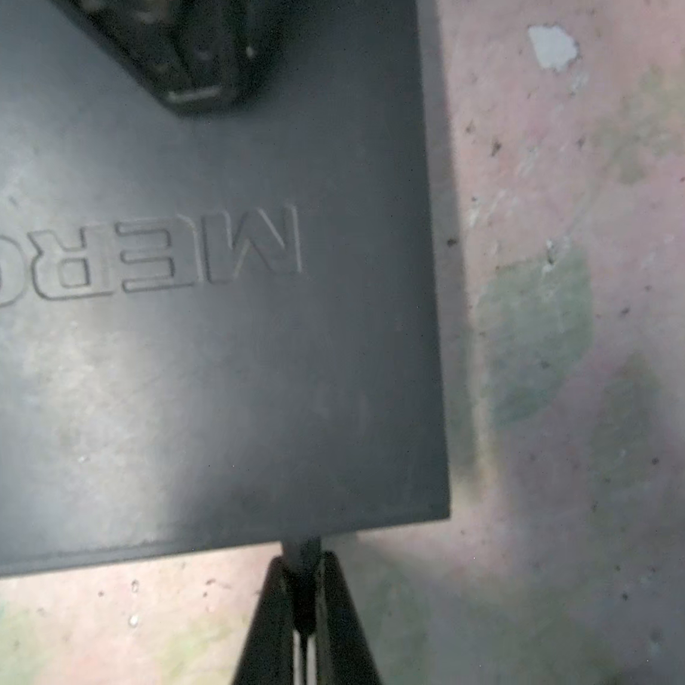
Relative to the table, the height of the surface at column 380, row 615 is 0cm.
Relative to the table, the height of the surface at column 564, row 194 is 0cm.
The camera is 10cm above the table.
